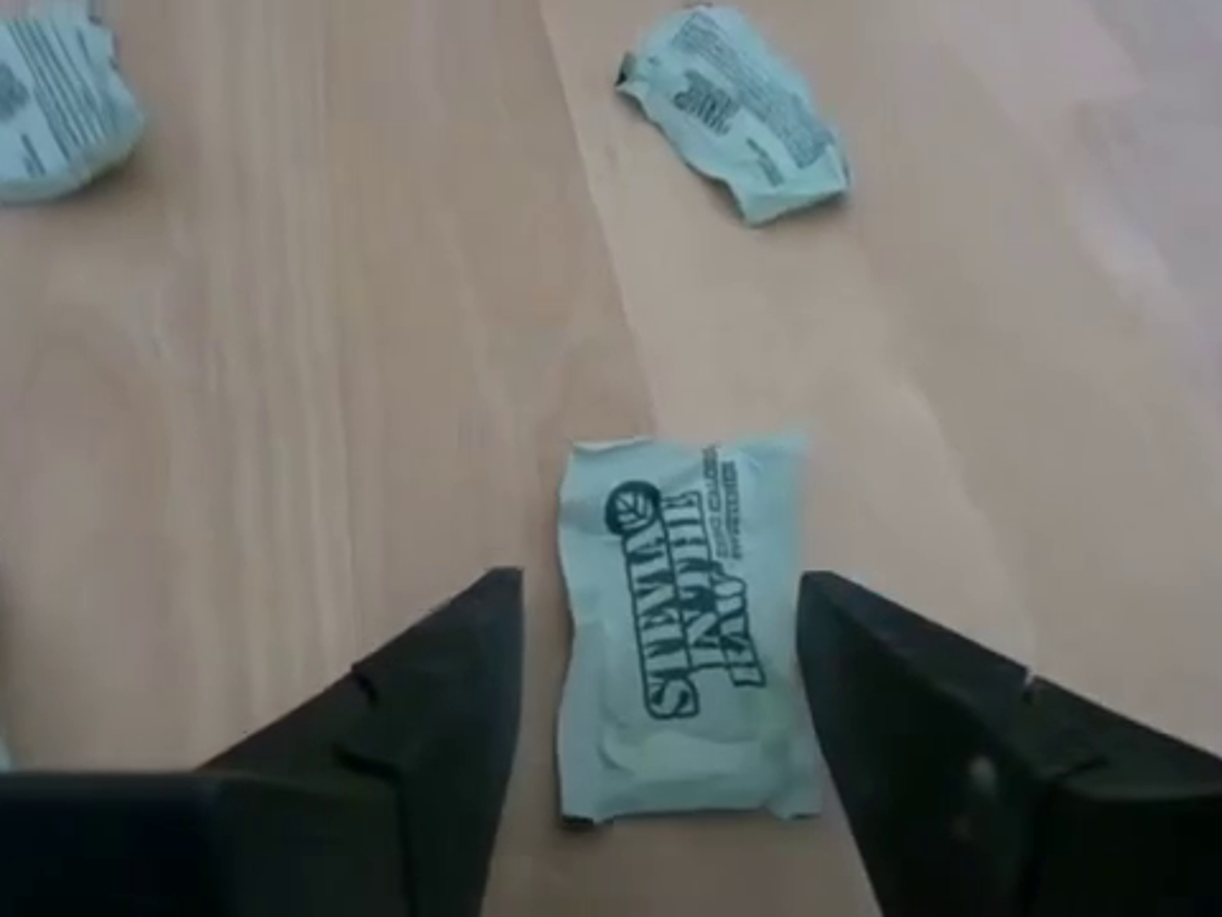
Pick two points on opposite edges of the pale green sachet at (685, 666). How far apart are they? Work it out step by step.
Physical span ≈ 4.9 cm
Endpoints: (680, 448), (689, 809)
Span in pixels = √((689 − 680)² + (809 − 448)²) = 361 px
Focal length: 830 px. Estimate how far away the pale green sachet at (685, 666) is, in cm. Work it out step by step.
Distance from the camera = focal length × physical span ÷ span in pixels = 830 × 4.9 ÷ 361 = 11.3 cm
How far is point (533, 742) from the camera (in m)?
0.103
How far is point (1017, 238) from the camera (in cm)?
16.7
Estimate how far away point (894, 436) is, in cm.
13.7
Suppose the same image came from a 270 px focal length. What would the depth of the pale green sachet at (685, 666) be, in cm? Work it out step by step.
Distance from the camera = focal length × physical span ÷ span in pixels = 270 × 4.9 ÷ 361 = 3.7 cm
